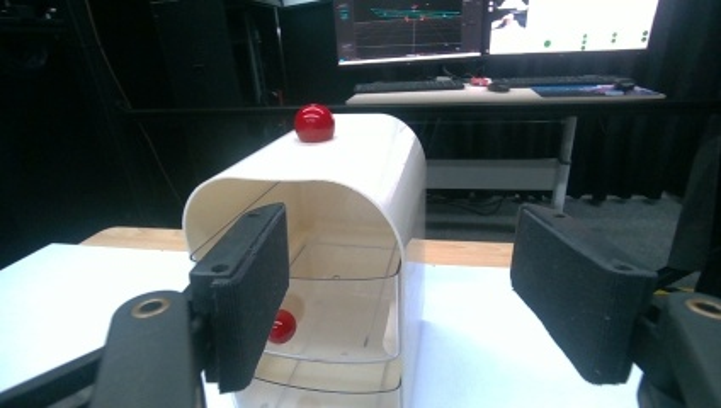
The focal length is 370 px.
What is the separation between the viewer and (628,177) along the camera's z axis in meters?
1.95

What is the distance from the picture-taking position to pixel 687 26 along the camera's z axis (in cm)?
162.8

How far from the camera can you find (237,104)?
1.53m

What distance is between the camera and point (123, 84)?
1.34 metres

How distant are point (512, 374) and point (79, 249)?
61.4 cm

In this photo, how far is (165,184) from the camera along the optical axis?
1.55 meters

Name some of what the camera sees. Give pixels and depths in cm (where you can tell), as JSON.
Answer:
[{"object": "cabinet", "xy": [340, 221], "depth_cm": 36.8}, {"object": "drawer knob", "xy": [281, 325]}]

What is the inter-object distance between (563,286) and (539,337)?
329 millimetres

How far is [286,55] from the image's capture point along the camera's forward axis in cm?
199.1

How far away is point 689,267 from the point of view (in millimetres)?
1109

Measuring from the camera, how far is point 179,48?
4.815 feet

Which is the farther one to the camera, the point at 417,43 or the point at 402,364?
the point at 417,43

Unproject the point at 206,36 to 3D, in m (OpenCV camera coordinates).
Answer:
(-0.608, -0.656, 1.443)

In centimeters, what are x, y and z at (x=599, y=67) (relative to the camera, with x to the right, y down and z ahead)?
(113.0, -64.9, 174.3)

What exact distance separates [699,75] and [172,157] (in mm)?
2380

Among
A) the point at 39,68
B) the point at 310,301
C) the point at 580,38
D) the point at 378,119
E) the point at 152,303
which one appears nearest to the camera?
the point at 152,303

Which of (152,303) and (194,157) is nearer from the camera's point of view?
(152,303)

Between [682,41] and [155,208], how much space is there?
2417mm
